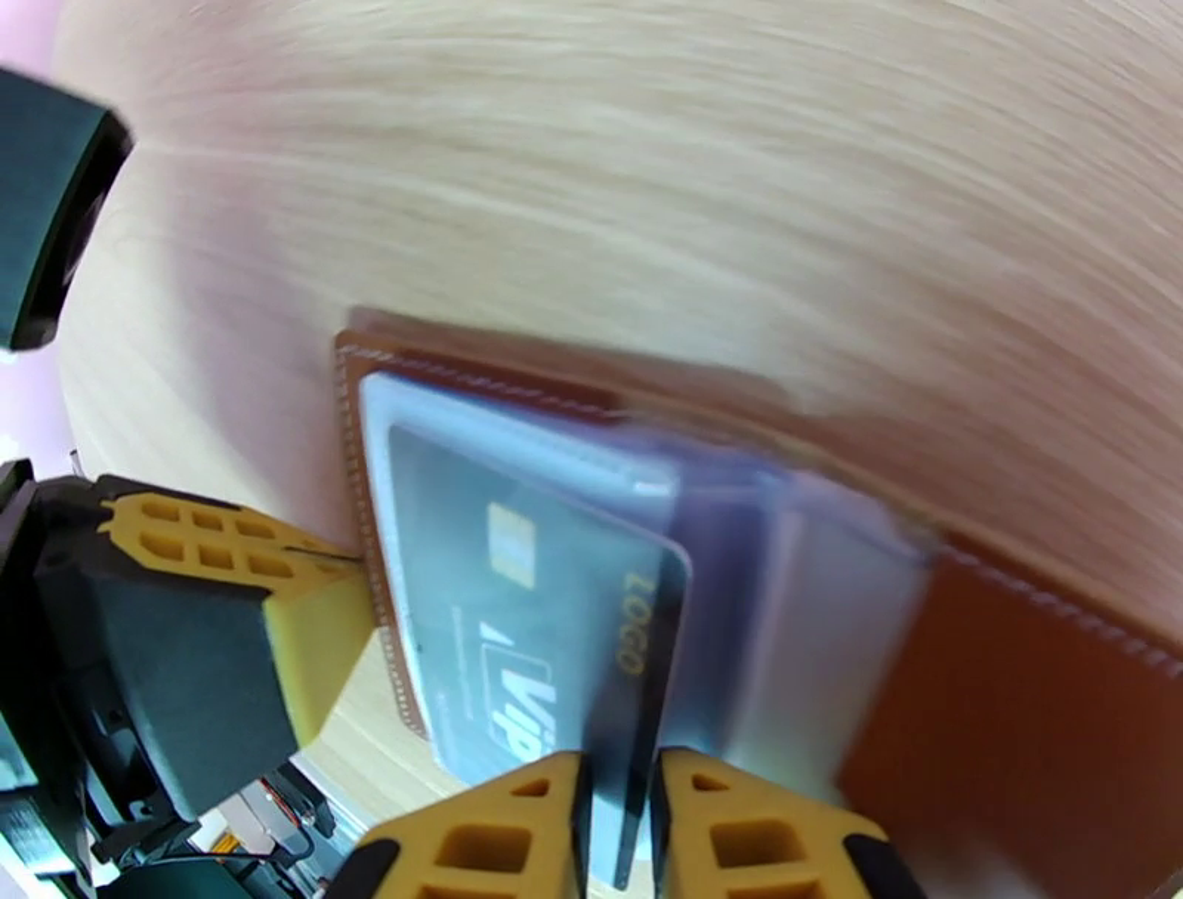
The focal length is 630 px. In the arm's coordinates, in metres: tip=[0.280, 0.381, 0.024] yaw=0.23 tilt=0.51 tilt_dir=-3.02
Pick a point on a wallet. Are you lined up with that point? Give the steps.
Wallet: at (1035, 695)
Where the gripper would land: (626, 773)
Error right in the picture ≈ 0.057 m
Error up in the picture ≈ 0.024 m
Picture right, in the arm's axes = (cos(yaw), sin(yaw)) = (cos(0.23), sin(0.23)) = (0.974, 0.228)
Picture up, in the arm's axes = (-sin(yaw), cos(yaw)) = (-0.228, 0.974)
Move = error right * picture right + error up * picture up = 0.057 * (0.974, 0.228) + 0.024 * (-0.228, 0.974) = (0.050, 0.036) m
Goal = tip + move = (0.280, 0.381) + (0.050, 0.036) = (0.330, 0.417) m
Length of the move = sqrt(0.050^2 + 0.036^2) = 0.062 m
Lined up (within 0.02 m)? 0.062 >= 0.02, so no
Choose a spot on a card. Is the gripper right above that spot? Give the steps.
Card: at (518, 623)
Where the gripper would land: (626, 773)
Error right in the picture ≈ -0.019 m
Error up in the picture ≈ 0.022 m
Picture right, in the arm's axes = (cos(yaw), sin(yaw)) = (cos(0.23), sin(0.23)) = (0.974, 0.228)
Picture up, in the arm's axes = (-sin(yaw), cos(yaw)) = (-0.228, 0.974)
Move = error right * picture right + error up * picture up = -0.019 * (0.974, 0.228) + 0.022 * (-0.228, 0.974) = (-0.024, 0.017) m
Goal = tip + move = (0.280, 0.381) + (-0.024, 0.017) = (0.256, 0.398) m
Length of the move = sqrt((-0.024)^2 + 0.017^2) = 0.029 m
Lined up (within 0.02 m)? 0.029 >= 0.02, so no
